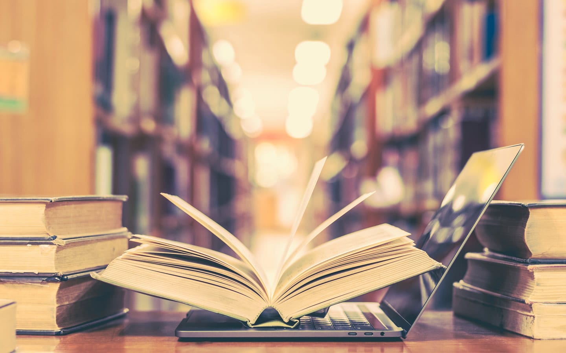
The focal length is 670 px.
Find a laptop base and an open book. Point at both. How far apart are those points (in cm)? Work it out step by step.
Laptop base: pixel (302, 332), depth ≈ 61.8 cm
Open book: pixel (249, 280), depth ≈ 61.7 cm
Gap across the image ≈ 6.8 cm
Depth gap = 61.8 - 61.7 = 0.1 cm
Straight-line distance = sqrt(gap across the image^2 + depth gap^2) = sqrt(6.8^2 + 0.1^2) = 6.8 cm
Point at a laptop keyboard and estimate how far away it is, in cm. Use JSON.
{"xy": [343, 319], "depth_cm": 66.4}
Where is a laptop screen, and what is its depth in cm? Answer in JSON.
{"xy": [450, 228], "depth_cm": 65.6}
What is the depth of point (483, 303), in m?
0.686
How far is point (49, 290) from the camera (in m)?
0.626
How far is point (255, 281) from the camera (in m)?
0.624
